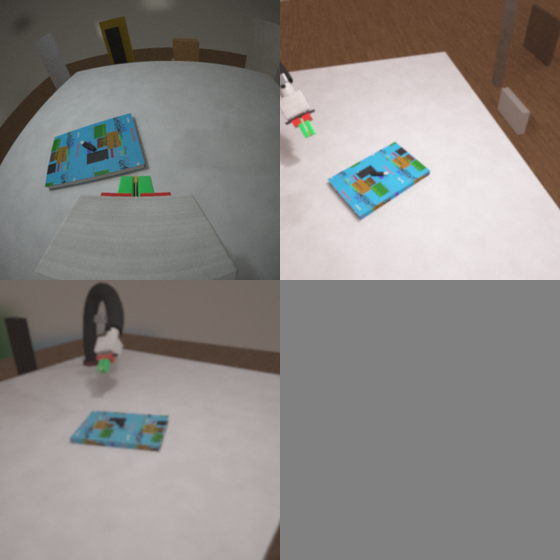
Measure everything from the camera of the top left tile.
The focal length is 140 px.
Q: The plug at pixel [88, 146] — depth? A rough figure will do. Write numbers in words.
A: thirty-two centimetres
Q: The book at pixel [100, 162] is how far from the camera? A rough figure will do. Write numbers in words.
A: thirty centimetres
Q: How far is point [44, 199] from me, looking through this camera? A rough figure will do. Write numbers in words.
A: twenty-seven centimetres
Q: Compute the norm of the vector from the plug at pixel [88, 146] to the book at pixel [100, 162]. A rough figure will do. Write numbers in words.
A: five centimetres
Q: What is the distance between the camera and point [70, 174]? A rough figure will do. Write numbers in words.
A: twenty-nine centimetres
Q: If you stretched a string from point [70, 174] straight to point [44, 199], how long would it be? A rough figure will do. Write numbers in words.
A: ten centimetres
Q: In terms of distance to the camera, which is greater: point [179, 45] or point [242, 214]?
A: point [179, 45]
